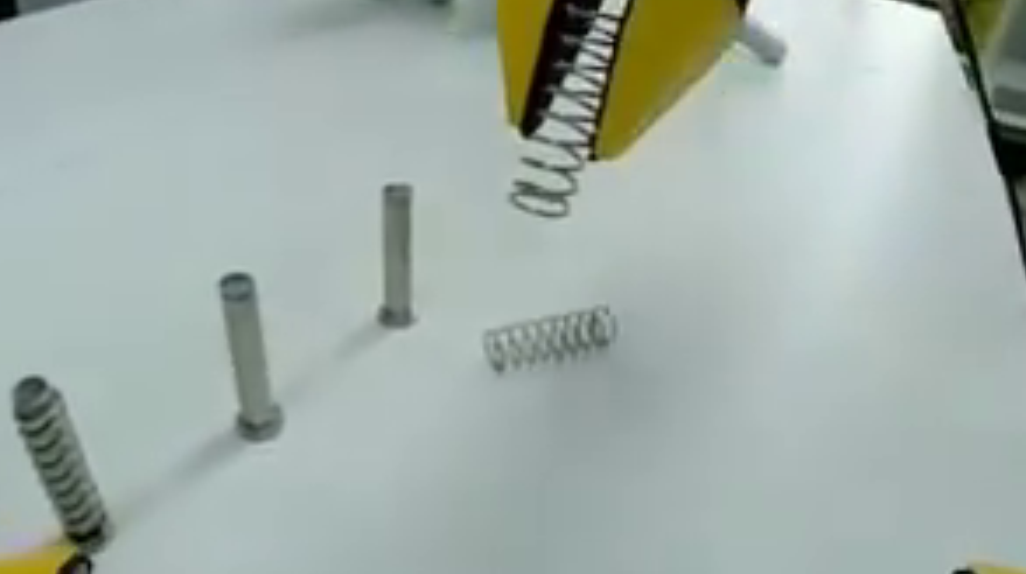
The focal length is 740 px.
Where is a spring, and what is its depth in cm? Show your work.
Position in the image: (548, 341)
Opposite edges: (488, 353), (615, 326)
Size in pixels = √((615 − 488)² + (353 − 326)²) = 130 px
Real size ≈ 5.3 cm
Distance from the camera = focal length × real size / size in pixels = 740 × 5.3 / 130 = 30.2 cm
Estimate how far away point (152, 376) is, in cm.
25.0
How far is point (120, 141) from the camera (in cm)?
45.0
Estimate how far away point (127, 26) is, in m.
0.785
